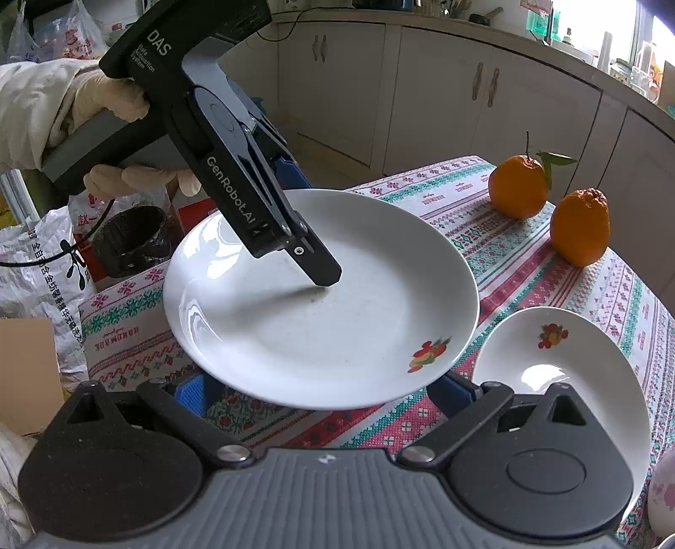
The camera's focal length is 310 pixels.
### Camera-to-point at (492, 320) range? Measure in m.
Estimated at 0.231 metres.

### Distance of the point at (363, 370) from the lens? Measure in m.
Somewhere near 0.143 metres.

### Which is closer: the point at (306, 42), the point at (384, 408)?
The point at (384, 408) is closer to the camera.

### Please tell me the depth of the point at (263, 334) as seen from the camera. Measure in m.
I'd say 0.156 metres.

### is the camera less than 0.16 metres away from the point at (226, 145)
yes

